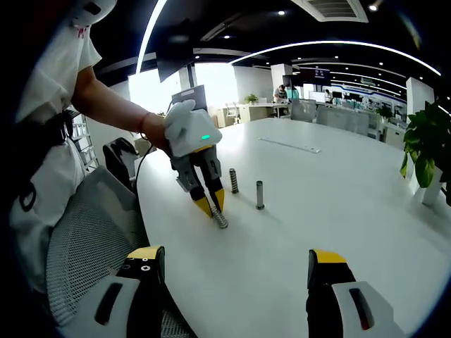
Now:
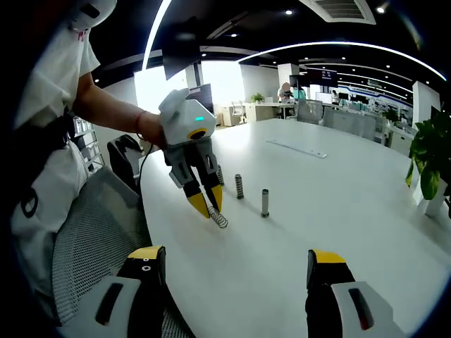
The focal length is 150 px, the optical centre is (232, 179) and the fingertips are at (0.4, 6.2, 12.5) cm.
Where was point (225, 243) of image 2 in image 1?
[225, 241]
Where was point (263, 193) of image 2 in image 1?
[257, 185]
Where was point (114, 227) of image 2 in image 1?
[110, 226]
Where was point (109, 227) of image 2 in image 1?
[105, 225]
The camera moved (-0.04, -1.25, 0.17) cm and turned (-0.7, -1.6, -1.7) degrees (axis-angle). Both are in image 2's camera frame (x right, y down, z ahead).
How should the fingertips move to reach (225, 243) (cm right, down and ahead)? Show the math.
In image 1: (225, 241)
Lens distortion: small
With the camera's turn undone = (225, 241) rotated by (0.7, 1.6, 1.7) degrees = (227, 239)
Shift in y = 239 - 243 = -4 px, too small to triangulate
Depth ≈ 23.6 cm
Right of the camera ≈ -1.2 cm
Down from the camera ≈ 10.8 cm
From the fingertips = (right, down, depth) - fingertips = (-1.2, 10.8, 23.6) - (0.4, 6.2, 12.5) = (-1.6, 4.6, 11.1) cm
Would closing now pinch that exact spot? no
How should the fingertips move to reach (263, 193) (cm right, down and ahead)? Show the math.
In image 1: (257, 185)
Lens distortion: small
With the camera's turn undone = (257, 185) rotated by (0.7, 1.6, 1.7) degrees = (261, 184)
Shift in y = 184 - 193 = -9 px, too small to triangulate
Depth ≈ 25.4 cm
Right of the camera = (x - centre x) * depth / focal length = (263 - 232) * 25.4 / 150 = 5.2 cm
Down from the camera = (y - centre y) * depth / focal length = (193 - 179) * 25.4 / 150 = 2.4 cm
From the fingertips = (right, down, depth) - fingertips = (5.2, 2.4, 25.4) - (0.4, 6.2, 12.5) = (4.8, -3.8, 12.9) cm
Would closing now pinch that exact spot? no
